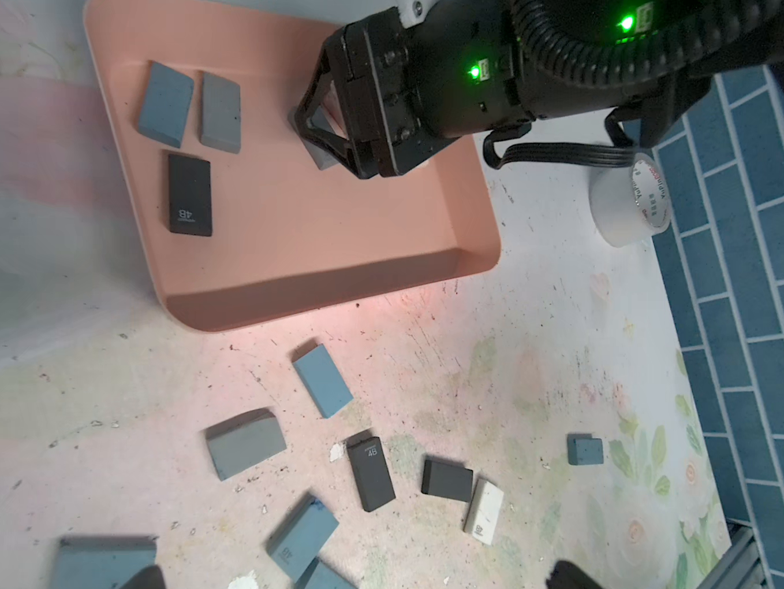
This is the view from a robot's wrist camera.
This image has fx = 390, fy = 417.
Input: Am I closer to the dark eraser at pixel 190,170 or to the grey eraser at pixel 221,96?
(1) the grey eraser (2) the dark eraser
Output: (2)
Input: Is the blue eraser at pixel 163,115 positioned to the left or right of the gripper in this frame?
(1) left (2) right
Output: (1)
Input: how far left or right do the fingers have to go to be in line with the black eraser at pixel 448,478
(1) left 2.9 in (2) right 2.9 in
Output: (2)
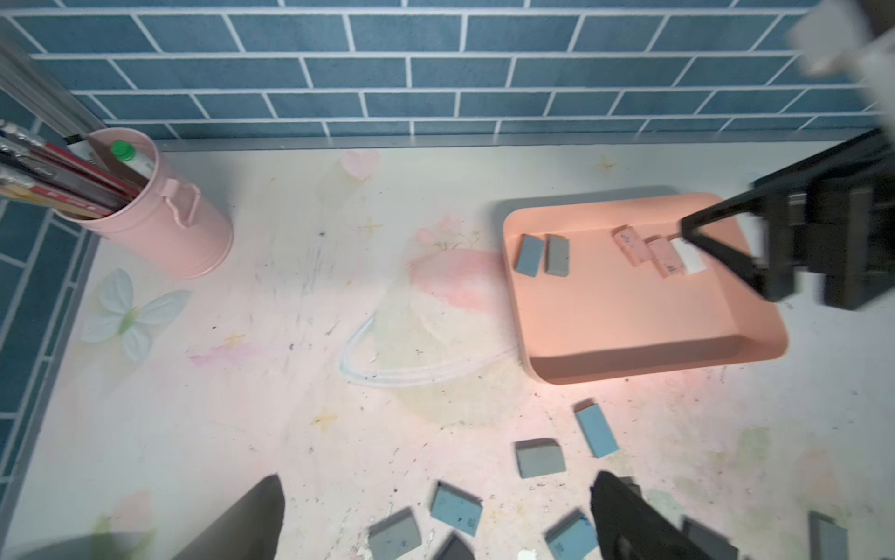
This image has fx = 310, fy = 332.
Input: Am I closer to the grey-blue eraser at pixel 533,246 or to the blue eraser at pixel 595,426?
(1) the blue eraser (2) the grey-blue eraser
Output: (1)
